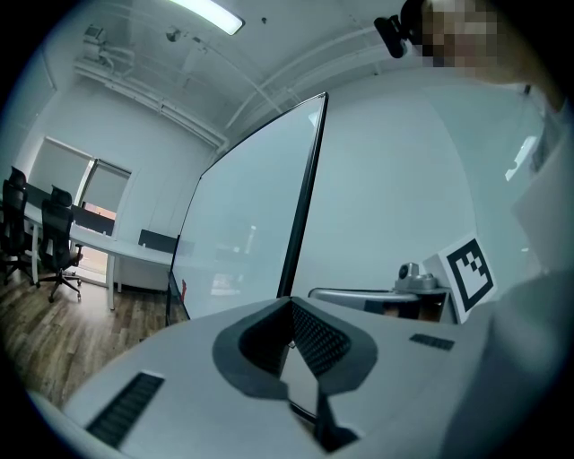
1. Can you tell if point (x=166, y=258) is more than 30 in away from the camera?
yep
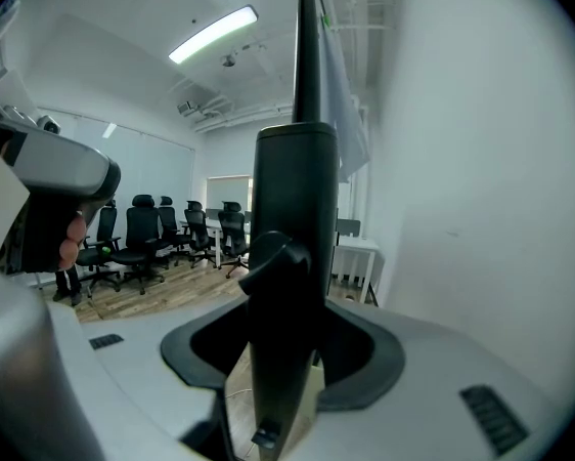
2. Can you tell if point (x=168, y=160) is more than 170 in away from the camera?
nope
